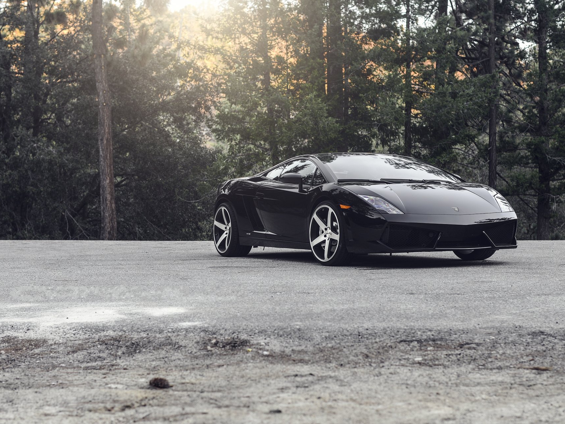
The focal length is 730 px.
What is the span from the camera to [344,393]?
3226 mm

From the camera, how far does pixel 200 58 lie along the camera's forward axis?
34447mm

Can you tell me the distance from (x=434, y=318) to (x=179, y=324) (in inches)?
67.7

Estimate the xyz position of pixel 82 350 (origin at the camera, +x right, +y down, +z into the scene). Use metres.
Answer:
(-1.17, 0.81, 4.26)

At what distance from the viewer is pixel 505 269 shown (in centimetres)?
804

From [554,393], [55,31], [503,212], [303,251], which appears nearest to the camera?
[554,393]

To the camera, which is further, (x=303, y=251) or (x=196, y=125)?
(x=196, y=125)

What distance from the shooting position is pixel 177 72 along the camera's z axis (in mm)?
31756

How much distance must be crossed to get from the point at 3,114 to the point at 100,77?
20.0ft

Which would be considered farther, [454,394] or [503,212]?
[503,212]

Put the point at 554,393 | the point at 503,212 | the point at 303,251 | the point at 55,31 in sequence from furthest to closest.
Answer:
1. the point at 55,31
2. the point at 303,251
3. the point at 503,212
4. the point at 554,393

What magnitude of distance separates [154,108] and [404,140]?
37.5ft

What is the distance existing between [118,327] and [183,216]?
91.1ft

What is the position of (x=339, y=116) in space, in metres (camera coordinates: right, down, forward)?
(2.66, -4.45, 33.68)

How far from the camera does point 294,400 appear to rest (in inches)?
123

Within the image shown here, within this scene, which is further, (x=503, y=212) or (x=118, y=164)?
(x=118, y=164)

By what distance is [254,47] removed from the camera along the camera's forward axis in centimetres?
3403

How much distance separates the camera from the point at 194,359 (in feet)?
13.0

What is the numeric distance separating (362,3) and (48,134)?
1524 cm

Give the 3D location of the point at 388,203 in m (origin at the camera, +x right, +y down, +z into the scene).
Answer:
(1.18, -0.10, 8.05)

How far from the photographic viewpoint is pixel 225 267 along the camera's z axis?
8826 mm

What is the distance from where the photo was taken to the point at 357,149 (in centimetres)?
3307

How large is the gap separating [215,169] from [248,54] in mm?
6178
